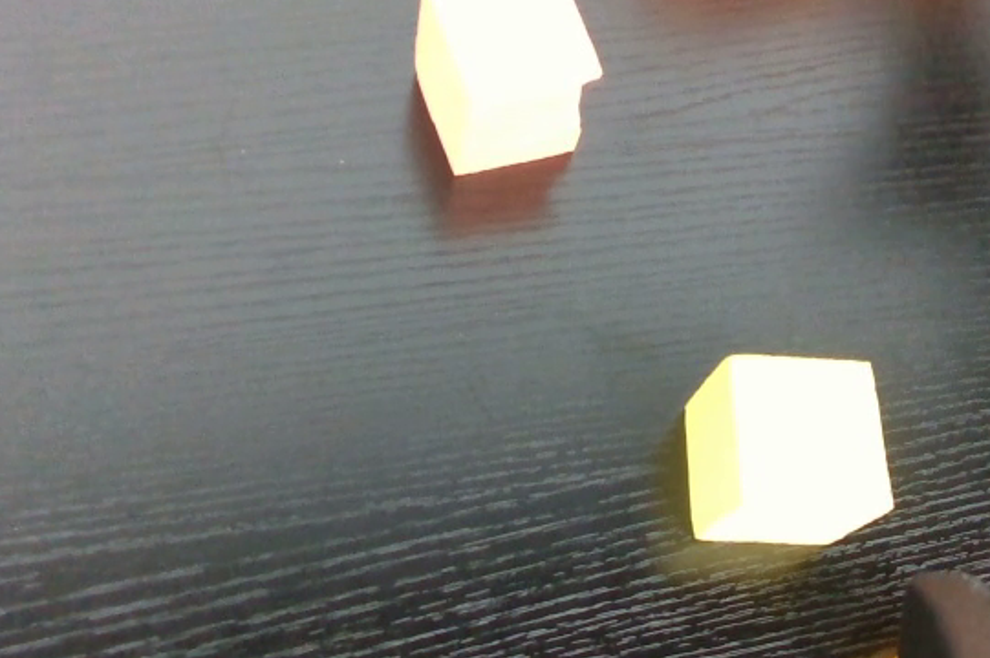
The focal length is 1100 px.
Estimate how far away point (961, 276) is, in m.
0.33
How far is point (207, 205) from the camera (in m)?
0.29
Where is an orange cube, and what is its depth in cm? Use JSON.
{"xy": [504, 57], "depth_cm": 28.6}
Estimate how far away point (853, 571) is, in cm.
28.5
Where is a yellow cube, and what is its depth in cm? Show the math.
Pixel: (785, 441)
Edge pixels: (687, 449), (884, 449)
Apparent size = 884 - 687 = 197 px
True size ≈ 4.9 cm
Depth = focal length × true size / apparent size = 1100 × 4.9 / 197 = 27.4 cm
